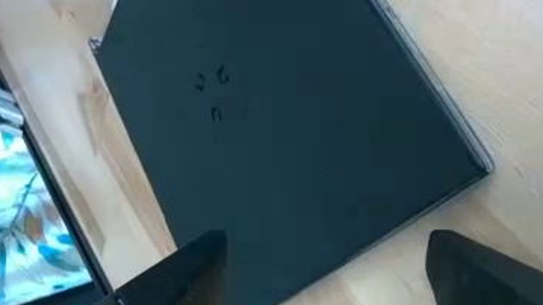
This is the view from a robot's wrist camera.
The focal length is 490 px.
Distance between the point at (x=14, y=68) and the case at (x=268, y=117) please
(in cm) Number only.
26.4
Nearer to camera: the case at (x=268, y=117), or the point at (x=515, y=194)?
point at (x=515, y=194)
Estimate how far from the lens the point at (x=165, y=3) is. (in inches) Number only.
6.8
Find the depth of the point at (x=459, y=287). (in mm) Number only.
89
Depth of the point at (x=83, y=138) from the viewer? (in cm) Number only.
26.2
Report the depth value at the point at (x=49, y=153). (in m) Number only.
0.311
